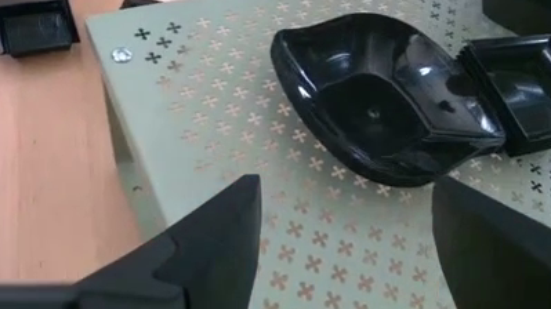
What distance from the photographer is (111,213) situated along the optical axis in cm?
33.0

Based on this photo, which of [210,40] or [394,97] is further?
[210,40]

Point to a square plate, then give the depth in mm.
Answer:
(532, 88), 230 mm

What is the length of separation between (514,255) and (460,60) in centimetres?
18.6

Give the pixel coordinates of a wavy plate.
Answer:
(387,109)

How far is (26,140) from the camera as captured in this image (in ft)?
1.134

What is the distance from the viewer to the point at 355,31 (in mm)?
216

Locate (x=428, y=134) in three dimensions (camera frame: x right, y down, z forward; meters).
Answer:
(0.066, -0.009, 0.188)

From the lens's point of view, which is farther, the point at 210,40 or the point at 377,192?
the point at 210,40

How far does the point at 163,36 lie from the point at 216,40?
0.086ft

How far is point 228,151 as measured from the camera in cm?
20.0

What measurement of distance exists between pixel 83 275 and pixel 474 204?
0.285 m

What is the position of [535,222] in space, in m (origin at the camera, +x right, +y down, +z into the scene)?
(0.047, 0.012, 0.079)

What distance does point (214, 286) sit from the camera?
70mm

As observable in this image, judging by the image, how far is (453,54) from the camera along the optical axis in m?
0.263

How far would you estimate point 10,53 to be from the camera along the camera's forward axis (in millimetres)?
369

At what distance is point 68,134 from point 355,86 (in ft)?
0.818

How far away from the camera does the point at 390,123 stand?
19.3 cm

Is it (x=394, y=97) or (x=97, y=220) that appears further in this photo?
(x=97, y=220)
